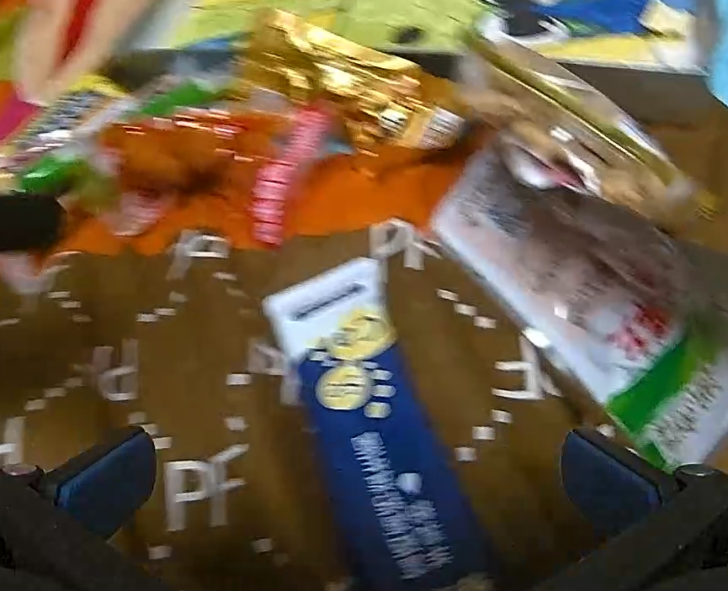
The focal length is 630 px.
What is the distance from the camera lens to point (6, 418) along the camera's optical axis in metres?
0.199

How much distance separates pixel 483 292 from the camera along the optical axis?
232 millimetres

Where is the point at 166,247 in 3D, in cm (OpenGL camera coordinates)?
(-8.9, 2.1, -27.5)

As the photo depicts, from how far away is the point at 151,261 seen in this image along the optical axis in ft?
0.888

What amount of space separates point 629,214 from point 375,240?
0.119 m

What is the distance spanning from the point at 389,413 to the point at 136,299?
0.414 feet

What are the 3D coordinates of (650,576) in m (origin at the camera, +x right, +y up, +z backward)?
(0.033, -0.033, -0.063)

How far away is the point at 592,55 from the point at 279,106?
0.543 ft

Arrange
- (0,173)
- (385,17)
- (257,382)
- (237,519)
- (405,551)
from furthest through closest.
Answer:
(385,17)
(0,173)
(257,382)
(237,519)
(405,551)

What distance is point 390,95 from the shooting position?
28.1cm

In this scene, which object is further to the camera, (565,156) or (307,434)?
(307,434)

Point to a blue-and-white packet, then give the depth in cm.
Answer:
[385,442], 19.1 cm

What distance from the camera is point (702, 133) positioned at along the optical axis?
250 millimetres

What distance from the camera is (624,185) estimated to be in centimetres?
15.2

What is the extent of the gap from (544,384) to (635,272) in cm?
5.1

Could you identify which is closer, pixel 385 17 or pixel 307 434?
pixel 307 434

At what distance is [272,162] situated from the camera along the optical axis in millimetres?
269

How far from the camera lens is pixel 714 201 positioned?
22.1cm
